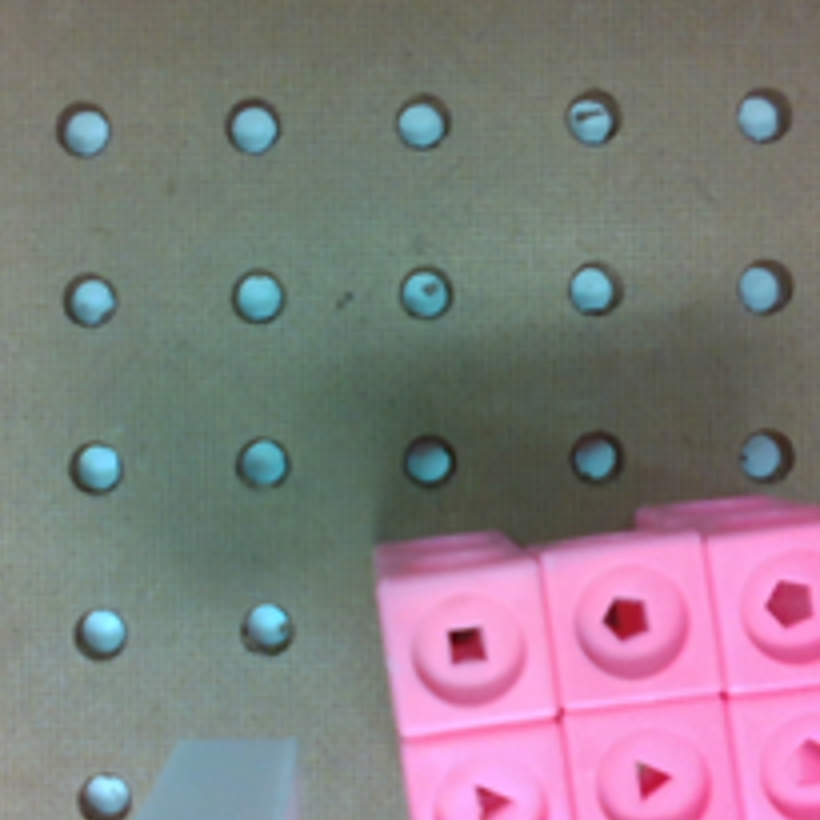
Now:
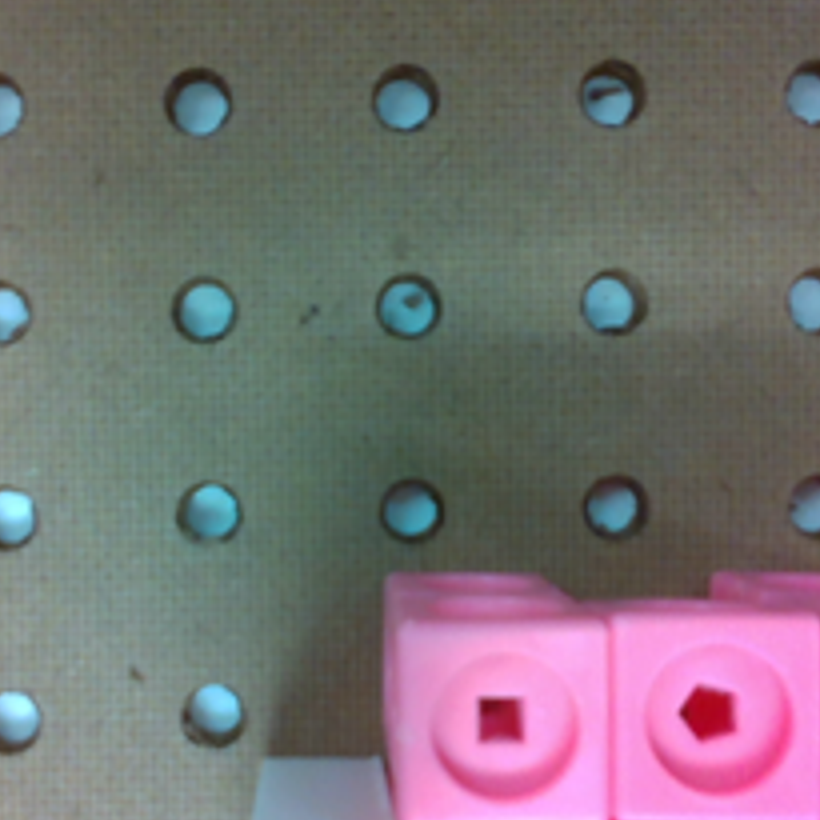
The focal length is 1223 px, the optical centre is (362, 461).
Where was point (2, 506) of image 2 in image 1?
[93, 458]
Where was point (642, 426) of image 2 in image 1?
[618, 390]
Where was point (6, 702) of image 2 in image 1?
[97, 618]
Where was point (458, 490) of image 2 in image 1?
[467, 444]
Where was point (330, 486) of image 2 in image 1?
[362, 441]
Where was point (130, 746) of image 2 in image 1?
[198, 654]
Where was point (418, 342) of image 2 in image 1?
[434, 322]
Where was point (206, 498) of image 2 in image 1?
[259, 451]
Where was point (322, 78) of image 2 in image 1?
[354, 105]
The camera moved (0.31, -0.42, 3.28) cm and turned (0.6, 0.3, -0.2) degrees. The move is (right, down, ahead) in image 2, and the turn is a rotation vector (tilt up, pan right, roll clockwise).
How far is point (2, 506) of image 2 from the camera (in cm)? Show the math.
Match in image 1: (93, 458)
Lens distortion: small
Without the rotation = (93, 458) rotated by (-0.6, -0.3, 0.2) degrees = (86, 470)
Shift in x = 86 − 2 = 84 px
Pixels from centre = 86 − 362 = -276 px
Depth = (focal length × move right − pixels from centre × move ahead) ÷ shift = (1223 × 0.31 − (-276) × 3.28) ÷ 84 = (379.13 − (-905.28)) ÷ 84 = 1284.41 ÷ 84 = 15.3 cm
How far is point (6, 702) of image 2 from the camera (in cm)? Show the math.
Match in image 1: (97, 618)
Lens distortion: small
Without the rotation = (97, 618) rotated by (-0.6, -0.3, 0.2) degrees = (89, 630)
Shift in x = 89 − 6 = 83 px
Pixels from centre = 89 − 362 = -273 px
Depth = (focal length × move right − pixels from centre × move ahead) ÷ shift = (1223 × 0.31 − (-273) × 3.28) ÷ 83 = (379.13 − (-895.44)) ÷ 83 = 1274.57 ÷ 83 = 15.4 cm
